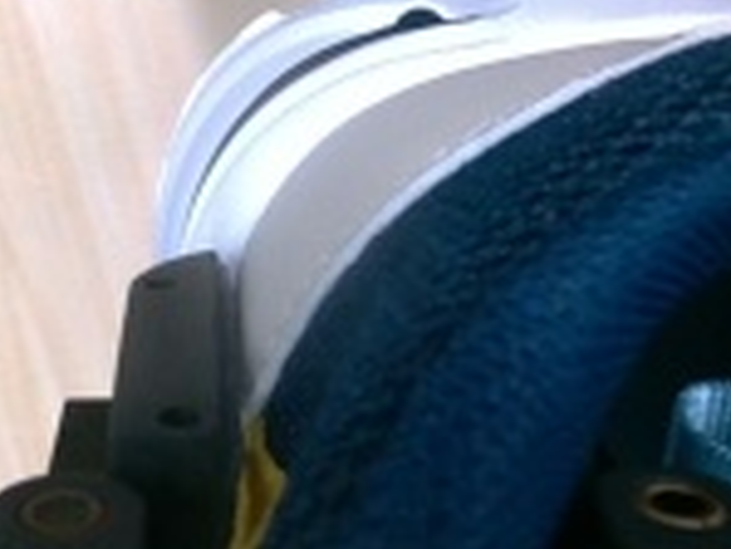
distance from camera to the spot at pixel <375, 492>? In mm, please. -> It's about 75mm away.
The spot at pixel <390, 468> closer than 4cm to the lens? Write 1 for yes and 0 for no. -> 0
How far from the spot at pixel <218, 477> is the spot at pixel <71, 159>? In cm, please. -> Close to 39.0cm.
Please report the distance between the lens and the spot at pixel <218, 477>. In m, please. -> It's about 0.084m away.
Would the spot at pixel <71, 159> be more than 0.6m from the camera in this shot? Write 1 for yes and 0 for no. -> 0
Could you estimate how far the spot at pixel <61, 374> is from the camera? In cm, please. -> Close to 47.0cm.
